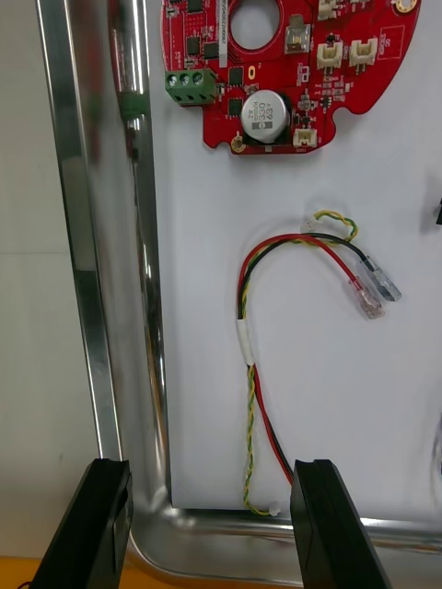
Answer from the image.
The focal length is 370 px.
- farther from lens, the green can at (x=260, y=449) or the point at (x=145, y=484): not found
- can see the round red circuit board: yes
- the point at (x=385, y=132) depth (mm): 143
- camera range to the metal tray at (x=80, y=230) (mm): 138
